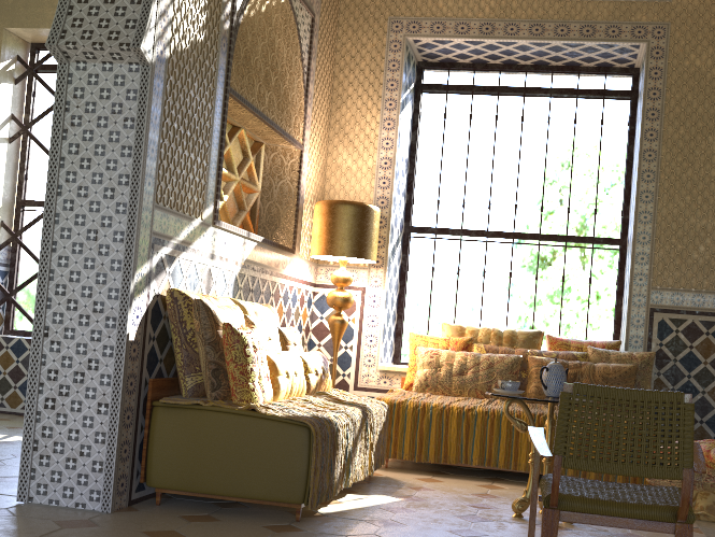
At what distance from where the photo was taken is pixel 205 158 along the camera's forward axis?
786 centimetres

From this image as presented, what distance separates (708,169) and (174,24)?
641 cm

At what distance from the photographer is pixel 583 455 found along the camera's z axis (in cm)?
449

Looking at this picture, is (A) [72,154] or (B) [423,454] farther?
(B) [423,454]

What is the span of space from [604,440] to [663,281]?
21.8 feet

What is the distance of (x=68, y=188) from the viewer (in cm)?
676

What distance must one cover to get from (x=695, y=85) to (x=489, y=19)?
249 centimetres

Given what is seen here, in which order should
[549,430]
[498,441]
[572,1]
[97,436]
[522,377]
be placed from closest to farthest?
[97,436] → [549,430] → [498,441] → [522,377] → [572,1]

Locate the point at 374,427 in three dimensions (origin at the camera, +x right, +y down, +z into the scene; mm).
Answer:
(158, 1455, 8643)

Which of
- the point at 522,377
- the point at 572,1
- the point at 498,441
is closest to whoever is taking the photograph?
the point at 498,441

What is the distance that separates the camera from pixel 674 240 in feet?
35.0

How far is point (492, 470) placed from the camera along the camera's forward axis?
10.3 meters

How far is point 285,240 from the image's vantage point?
1036 cm

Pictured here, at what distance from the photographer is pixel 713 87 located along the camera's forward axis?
10.7 m

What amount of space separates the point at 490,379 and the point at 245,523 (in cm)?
430

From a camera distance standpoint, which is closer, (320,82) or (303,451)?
(303,451)

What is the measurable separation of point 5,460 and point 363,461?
3.19 m

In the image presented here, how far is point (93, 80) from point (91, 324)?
171 centimetres

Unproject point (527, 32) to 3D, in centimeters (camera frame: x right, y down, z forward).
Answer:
(200, -276, 1123)

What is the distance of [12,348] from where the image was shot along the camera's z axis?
40.2 feet

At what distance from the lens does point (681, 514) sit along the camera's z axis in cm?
443

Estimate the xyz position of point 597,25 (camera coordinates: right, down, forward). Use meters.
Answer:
(2.78, -2.81, 11.06)

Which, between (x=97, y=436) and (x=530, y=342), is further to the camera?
(x=530, y=342)
